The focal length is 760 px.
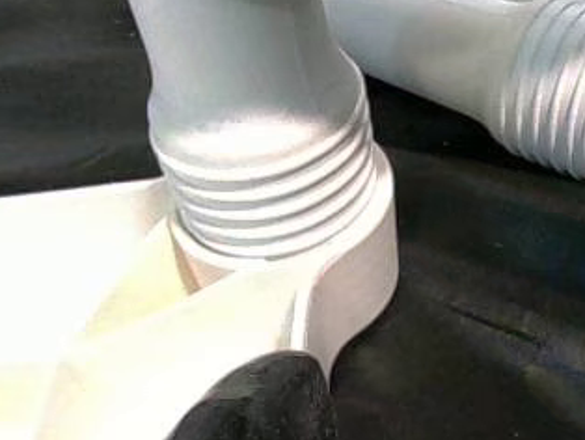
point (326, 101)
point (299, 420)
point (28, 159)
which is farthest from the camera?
point (28, 159)

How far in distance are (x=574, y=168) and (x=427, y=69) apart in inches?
2.28

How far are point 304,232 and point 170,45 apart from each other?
0.050 meters

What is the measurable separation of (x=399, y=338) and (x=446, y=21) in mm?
104

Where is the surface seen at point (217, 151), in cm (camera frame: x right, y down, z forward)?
(-1.6, -1.5, 17.4)

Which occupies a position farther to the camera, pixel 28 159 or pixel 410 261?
pixel 28 159

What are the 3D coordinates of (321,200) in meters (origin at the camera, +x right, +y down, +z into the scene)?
(0.007, -0.004, 0.178)

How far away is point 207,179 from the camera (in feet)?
0.580

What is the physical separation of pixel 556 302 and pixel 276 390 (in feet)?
0.450

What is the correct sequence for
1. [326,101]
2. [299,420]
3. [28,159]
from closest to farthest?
1. [299,420]
2. [326,101]
3. [28,159]

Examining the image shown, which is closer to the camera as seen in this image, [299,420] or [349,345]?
[299,420]

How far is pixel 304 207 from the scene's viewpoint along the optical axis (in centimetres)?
17.8

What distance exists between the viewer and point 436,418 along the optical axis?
184 millimetres

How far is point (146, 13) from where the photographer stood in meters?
0.166

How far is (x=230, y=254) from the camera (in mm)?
188

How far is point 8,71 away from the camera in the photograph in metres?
0.337

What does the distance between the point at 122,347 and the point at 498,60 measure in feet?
0.441

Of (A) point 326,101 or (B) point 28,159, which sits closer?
(A) point 326,101

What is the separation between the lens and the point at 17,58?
343 millimetres

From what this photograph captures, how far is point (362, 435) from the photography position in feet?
0.608

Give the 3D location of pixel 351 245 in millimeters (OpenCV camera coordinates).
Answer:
(15, 6, 185)

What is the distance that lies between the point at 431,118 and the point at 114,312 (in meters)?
0.128

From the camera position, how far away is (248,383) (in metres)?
0.086
